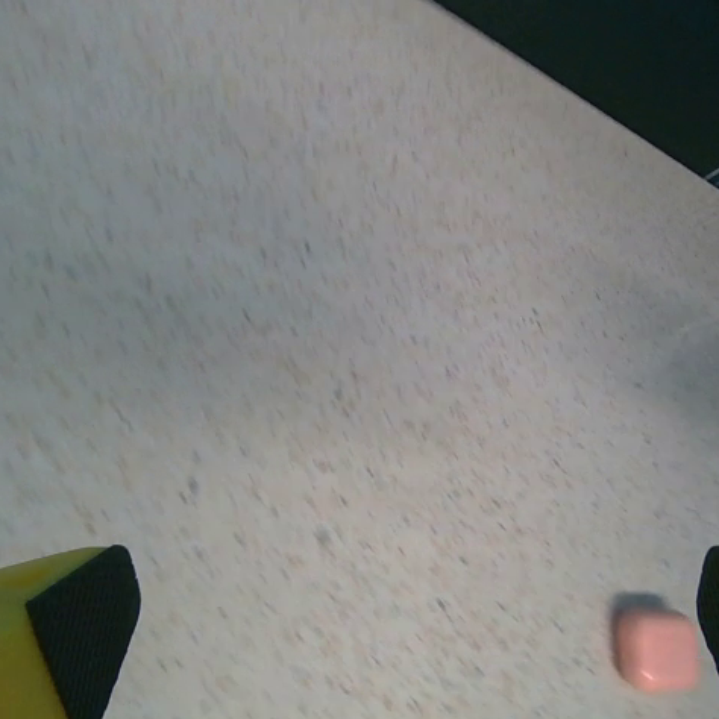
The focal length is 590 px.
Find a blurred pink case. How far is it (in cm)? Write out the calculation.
Location: (656, 648)
Edges: (656, 612), (656, 690)
Size in pixels = 690 − 612 = 78 px
Real size ≈ 4.2 cm
Distance from the camera = focal length × real size ÷ size in pixels = 590 × 4.2 ÷ 78 = 31.8 cm
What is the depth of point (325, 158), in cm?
35.4
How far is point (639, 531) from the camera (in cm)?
39.5
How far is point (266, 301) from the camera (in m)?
0.300
